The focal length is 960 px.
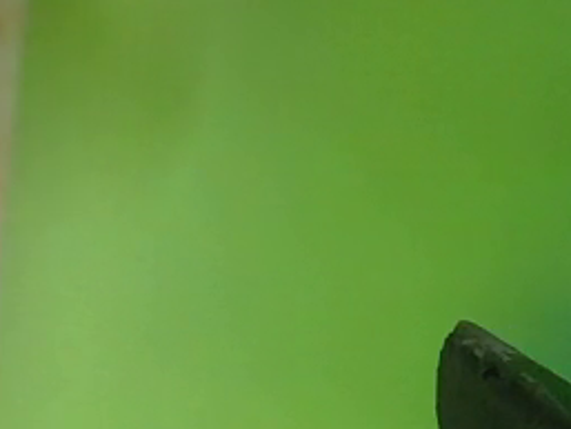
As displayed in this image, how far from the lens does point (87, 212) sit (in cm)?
28.2

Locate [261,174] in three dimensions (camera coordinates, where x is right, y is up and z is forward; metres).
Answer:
(-0.008, 0.012, 0.288)

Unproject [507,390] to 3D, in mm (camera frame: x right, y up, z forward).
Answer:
(26, -21, 119)

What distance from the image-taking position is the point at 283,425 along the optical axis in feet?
1.054

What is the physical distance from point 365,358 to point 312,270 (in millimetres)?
38

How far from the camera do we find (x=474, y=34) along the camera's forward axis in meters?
0.284

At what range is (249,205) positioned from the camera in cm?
29.1

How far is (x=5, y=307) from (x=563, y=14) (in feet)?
0.613

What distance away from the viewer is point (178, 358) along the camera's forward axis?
305 millimetres

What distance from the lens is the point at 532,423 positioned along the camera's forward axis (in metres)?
0.109

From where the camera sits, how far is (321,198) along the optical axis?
0.964 feet

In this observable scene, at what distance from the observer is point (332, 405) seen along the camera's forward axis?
0.322m

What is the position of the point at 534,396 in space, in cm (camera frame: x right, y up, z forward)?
(2.8, -2.1, 11.2)

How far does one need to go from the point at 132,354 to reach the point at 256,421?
4.9 centimetres

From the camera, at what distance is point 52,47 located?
0.262 metres

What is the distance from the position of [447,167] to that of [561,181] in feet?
0.122

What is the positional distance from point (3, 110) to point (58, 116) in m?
0.016

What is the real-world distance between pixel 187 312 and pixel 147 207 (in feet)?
0.122
